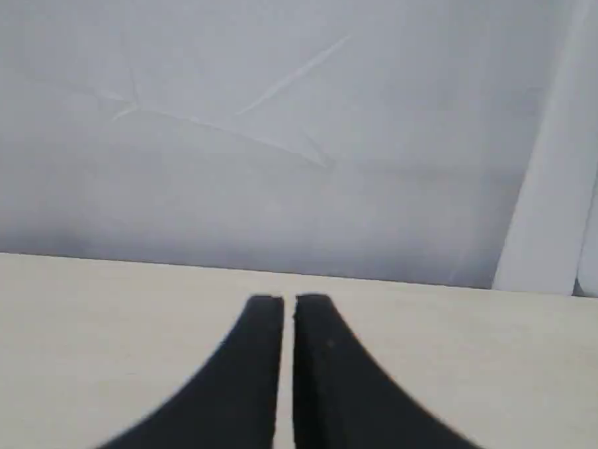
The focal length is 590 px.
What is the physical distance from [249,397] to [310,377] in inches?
0.55

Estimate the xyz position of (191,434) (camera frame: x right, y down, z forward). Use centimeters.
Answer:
(-1.2, 2.4, 6.7)

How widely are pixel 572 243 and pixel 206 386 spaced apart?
74.1 centimetres

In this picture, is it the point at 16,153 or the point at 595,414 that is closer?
the point at 595,414

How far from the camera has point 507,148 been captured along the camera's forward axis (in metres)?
0.708

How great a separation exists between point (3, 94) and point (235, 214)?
29.9 cm

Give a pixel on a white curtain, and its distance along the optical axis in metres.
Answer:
(185, 116), 0.682 metres

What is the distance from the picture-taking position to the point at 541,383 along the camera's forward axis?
1.817 ft

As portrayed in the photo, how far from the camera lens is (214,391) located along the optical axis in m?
0.079

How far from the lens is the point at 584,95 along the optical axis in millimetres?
673

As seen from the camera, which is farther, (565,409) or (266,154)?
(266,154)

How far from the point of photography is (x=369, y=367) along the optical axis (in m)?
0.088

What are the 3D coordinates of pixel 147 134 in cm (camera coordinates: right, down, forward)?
(-17.8, -10.5, 68.8)

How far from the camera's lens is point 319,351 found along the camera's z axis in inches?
3.61

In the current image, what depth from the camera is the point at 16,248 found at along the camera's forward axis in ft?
2.414

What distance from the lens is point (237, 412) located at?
73mm

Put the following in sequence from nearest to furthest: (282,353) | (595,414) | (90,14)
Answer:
1. (282,353)
2. (595,414)
3. (90,14)

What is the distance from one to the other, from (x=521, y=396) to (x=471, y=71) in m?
0.353
